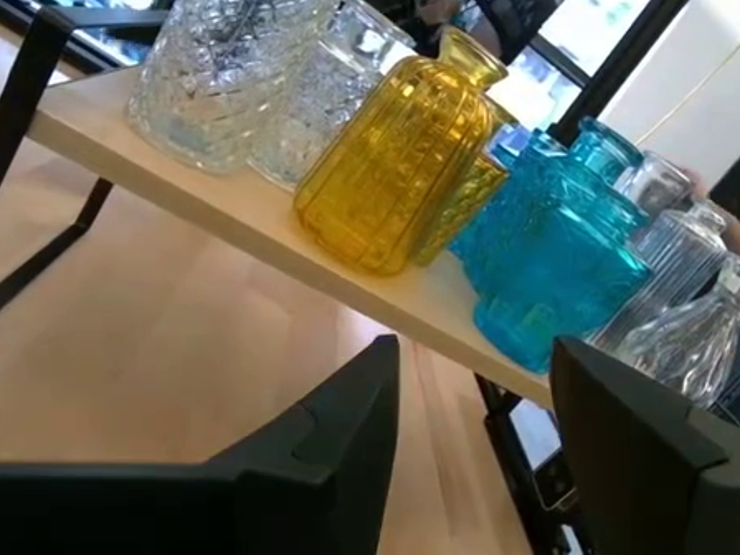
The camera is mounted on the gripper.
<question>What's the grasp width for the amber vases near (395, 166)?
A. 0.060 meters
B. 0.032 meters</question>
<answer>A</answer>
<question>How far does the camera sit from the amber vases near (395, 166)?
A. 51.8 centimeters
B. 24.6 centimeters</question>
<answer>B</answer>
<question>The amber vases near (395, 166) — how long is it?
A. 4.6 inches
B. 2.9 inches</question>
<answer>A</answer>
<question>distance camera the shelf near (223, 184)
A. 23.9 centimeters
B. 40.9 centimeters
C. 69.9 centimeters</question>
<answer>A</answer>
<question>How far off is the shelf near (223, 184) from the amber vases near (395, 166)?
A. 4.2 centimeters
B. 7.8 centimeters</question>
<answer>B</answer>
